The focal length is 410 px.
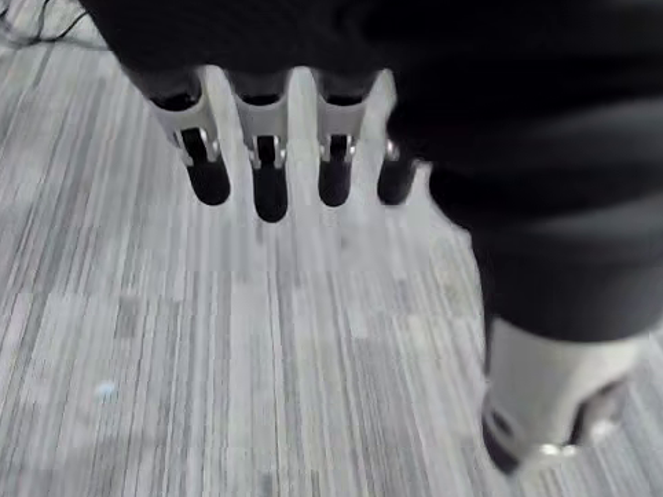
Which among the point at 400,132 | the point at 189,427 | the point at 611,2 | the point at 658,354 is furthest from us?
the point at 658,354

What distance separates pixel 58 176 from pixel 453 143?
0.834m

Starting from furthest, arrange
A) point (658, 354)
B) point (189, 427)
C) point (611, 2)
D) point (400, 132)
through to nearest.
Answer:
point (658, 354) → point (189, 427) → point (400, 132) → point (611, 2)

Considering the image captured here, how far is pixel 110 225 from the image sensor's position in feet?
2.260

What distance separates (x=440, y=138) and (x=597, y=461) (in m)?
0.802

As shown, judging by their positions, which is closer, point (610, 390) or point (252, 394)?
point (610, 390)

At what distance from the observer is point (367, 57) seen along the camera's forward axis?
0.214 feet

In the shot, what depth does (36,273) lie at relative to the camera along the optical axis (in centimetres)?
61.4

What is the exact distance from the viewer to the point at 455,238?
83.6cm

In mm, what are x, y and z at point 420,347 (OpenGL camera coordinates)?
(148, -166, -699)

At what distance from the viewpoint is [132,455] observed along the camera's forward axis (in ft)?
1.659

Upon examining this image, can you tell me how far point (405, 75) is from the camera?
61mm

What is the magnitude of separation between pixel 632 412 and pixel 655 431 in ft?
0.160

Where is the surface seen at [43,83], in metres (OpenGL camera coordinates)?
(-0.583, 0.333, -0.826)

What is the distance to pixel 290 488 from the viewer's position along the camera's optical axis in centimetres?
53.4

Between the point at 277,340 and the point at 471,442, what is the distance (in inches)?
12.96

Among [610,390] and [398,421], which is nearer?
[610,390]

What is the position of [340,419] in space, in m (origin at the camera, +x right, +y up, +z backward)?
(0.013, -0.248, -0.598)

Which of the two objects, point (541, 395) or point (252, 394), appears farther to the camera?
point (252, 394)

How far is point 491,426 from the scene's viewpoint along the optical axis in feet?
0.376

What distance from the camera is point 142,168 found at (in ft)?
2.522

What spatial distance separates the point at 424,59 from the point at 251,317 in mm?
624

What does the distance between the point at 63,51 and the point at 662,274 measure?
1.093m
